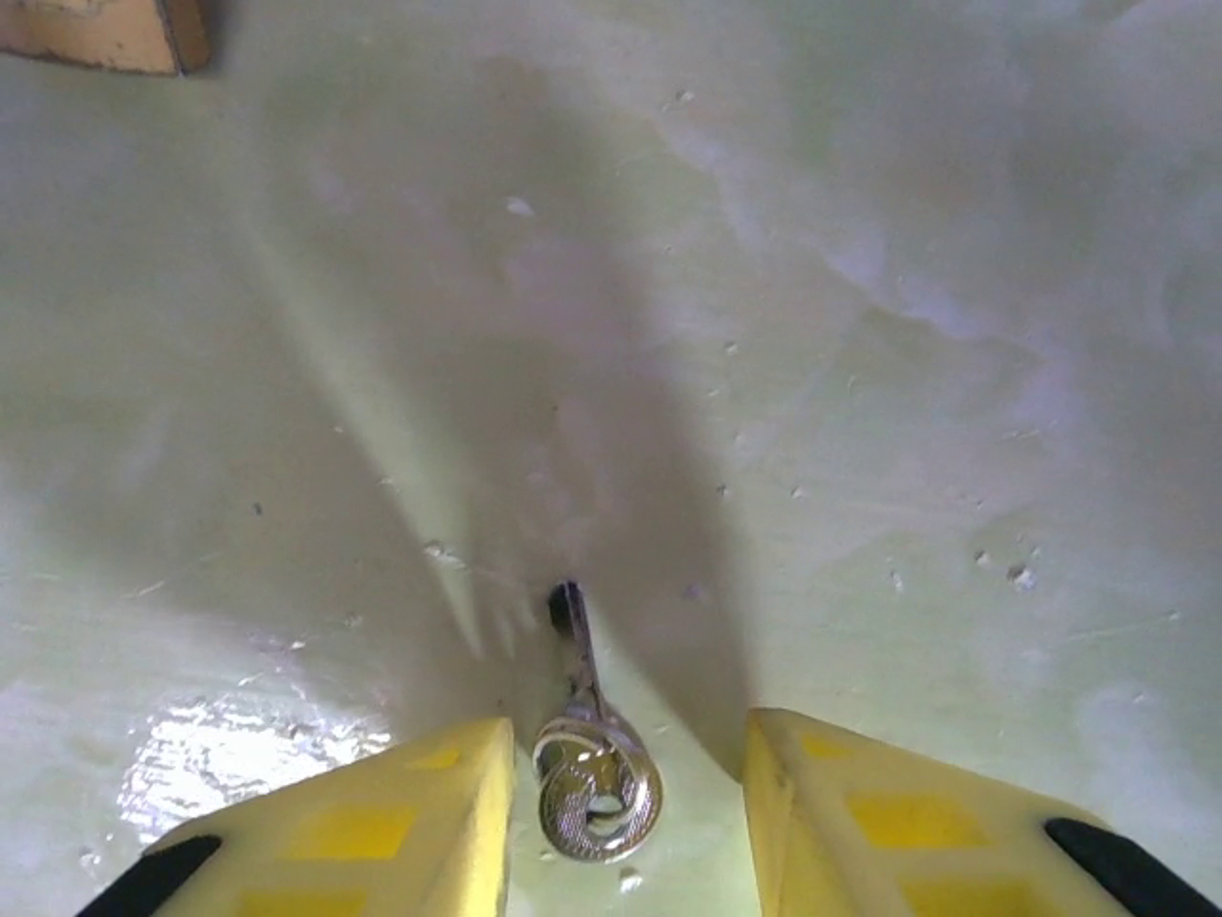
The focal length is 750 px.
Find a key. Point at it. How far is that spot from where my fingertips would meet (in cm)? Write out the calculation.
Where the fingertips would meet: at (630, 751), depth ≈ 9.3 cm
Key: at (589, 736), depth ≈ 9.3 cm
Forward = object depth - fingertip depth = 9.3 - 9.3 = 0.0 cm
Right of the fingertips ≈ -0.5 cm
Down from the fingertips ≈ -0.2 cm
Distance = √(forward² + right² + down²) = √(0.0² + (-0.5)² + (-0.2)²) = 0.5 cm
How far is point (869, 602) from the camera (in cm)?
9.6
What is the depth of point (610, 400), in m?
0.098
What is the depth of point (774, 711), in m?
0.089
